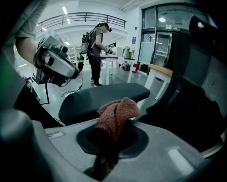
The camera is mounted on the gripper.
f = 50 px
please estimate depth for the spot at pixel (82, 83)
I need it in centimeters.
It's 157.0 centimeters away.
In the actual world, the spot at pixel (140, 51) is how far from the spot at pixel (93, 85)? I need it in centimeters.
The distance is about 321.5 centimeters.
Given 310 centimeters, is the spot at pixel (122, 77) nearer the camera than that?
Yes.
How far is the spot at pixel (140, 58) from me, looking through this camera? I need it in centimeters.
It's roughly 273.1 centimeters from the lens.
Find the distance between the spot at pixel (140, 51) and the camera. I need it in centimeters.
The depth is 255.2 centimeters.
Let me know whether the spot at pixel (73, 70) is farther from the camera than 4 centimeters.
Yes.
